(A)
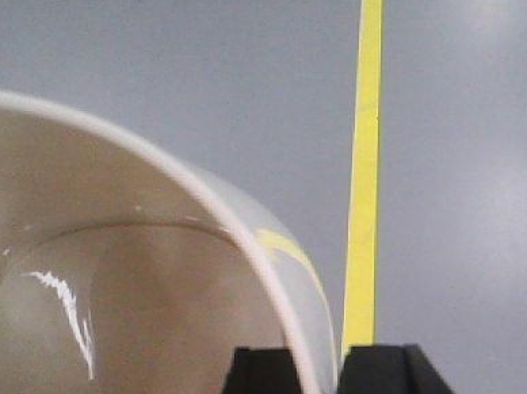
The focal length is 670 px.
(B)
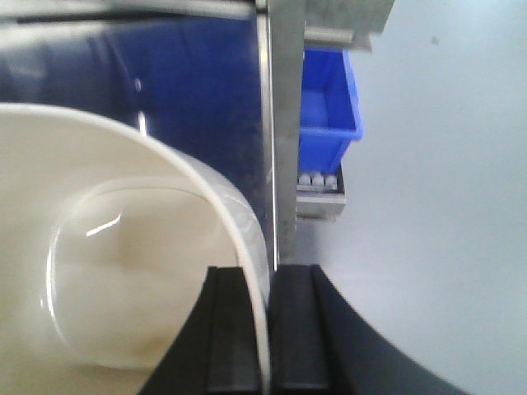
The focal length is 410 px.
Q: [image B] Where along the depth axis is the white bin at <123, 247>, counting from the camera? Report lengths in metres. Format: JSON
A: {"result_m": 0.188}
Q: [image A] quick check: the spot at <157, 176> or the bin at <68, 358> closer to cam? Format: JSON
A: {"result": "spot at <157, 176>"}
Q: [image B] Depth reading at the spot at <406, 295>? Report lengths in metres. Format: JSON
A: {"result_m": 1.061}
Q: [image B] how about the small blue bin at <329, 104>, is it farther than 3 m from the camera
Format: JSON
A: {"result": false}
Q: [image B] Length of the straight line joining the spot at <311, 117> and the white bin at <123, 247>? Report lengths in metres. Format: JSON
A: {"result_m": 1.169}
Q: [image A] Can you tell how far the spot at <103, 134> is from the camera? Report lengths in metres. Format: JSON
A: {"result_m": 0.131}
